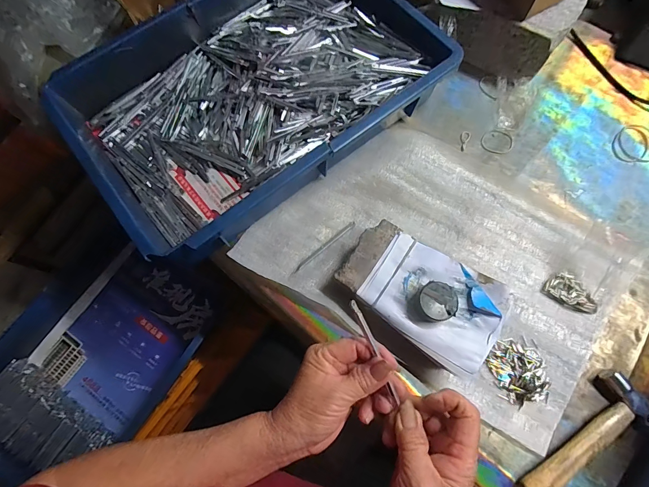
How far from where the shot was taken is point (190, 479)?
0.840ft

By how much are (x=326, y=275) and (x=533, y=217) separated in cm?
26.0

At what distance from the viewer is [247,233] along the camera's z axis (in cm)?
41.4

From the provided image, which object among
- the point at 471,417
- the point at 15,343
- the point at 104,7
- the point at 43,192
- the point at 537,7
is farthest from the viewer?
the point at 43,192

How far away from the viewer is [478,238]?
0.411 metres

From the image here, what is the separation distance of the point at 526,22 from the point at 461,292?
1.100ft

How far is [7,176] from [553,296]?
112.6cm

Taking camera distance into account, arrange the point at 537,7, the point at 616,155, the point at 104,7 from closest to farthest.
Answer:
the point at 537,7
the point at 616,155
the point at 104,7

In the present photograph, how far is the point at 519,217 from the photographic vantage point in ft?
1.358

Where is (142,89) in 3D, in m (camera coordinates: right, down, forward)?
(-0.239, -0.201, 0.450)

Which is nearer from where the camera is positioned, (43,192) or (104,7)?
(104,7)

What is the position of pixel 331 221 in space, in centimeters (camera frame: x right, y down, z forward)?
(0.8, -2.7, 42.1)

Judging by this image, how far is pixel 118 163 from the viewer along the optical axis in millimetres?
418

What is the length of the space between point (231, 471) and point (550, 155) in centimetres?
50.1

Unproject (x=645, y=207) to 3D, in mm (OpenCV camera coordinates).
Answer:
(395, -44, 422)

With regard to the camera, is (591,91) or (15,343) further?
(15,343)

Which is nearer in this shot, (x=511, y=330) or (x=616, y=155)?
(x=511, y=330)

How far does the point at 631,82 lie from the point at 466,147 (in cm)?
25.3

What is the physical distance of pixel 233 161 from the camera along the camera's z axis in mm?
436

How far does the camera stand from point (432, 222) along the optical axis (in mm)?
422

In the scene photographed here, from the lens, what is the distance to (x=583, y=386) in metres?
0.364

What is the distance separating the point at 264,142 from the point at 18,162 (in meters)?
0.758

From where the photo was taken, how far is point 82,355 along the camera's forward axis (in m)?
0.618
